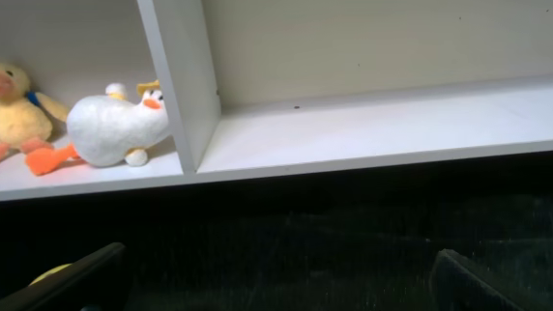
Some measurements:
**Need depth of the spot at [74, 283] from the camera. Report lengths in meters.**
0.073 meters

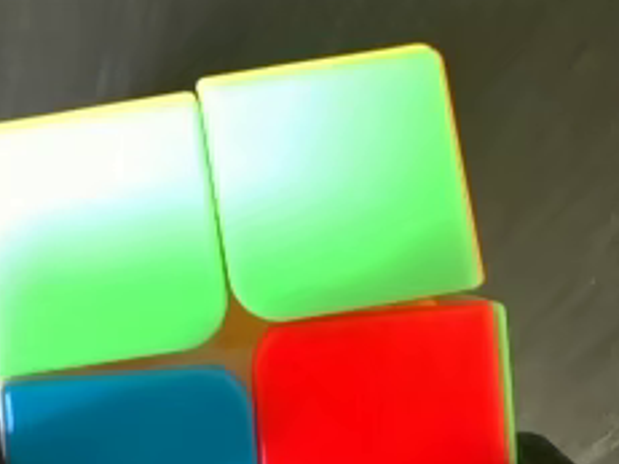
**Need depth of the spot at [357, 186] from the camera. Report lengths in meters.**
0.083 meters

